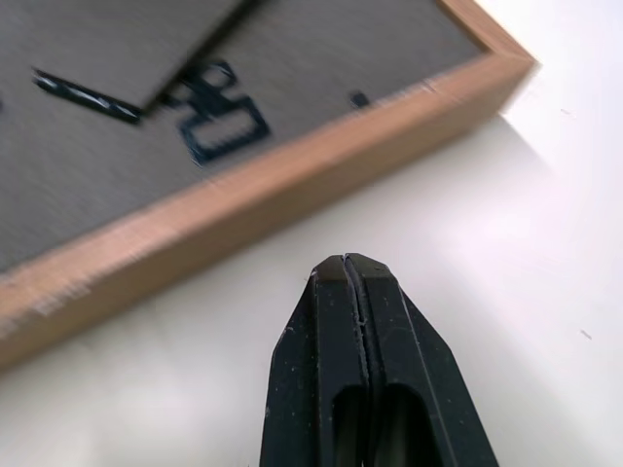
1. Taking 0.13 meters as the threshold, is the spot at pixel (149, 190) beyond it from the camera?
No
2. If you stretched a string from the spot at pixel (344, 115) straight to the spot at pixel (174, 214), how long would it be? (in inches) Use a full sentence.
The 3D distance between the spot at pixel (344, 115) and the spot at pixel (174, 214) comes to 2.2 inches.
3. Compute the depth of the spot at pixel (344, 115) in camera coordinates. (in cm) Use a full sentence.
The distance between the lens and the spot at pixel (344, 115) is 11.1 centimeters.
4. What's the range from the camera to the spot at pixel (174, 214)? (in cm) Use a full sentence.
The depth of the spot at pixel (174, 214) is 9.4 centimeters.
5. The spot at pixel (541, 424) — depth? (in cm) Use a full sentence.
Measured from the camera, the spot at pixel (541, 424) is 9.7 centimeters away.
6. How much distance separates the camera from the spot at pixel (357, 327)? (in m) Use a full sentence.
Measured from the camera, the spot at pixel (357, 327) is 0.066 meters away.
